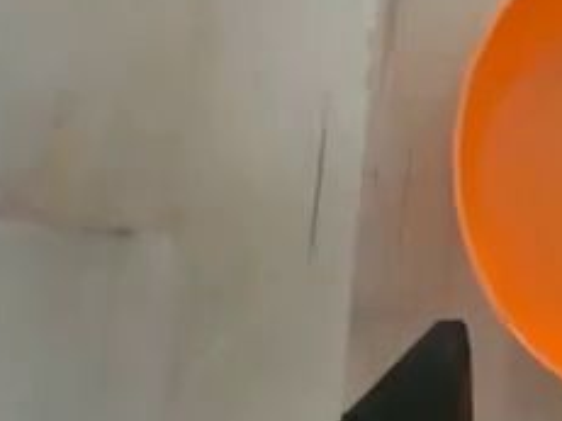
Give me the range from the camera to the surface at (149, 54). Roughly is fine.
215 millimetres
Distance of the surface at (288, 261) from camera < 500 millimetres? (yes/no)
yes
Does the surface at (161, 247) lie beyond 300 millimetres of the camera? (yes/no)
no
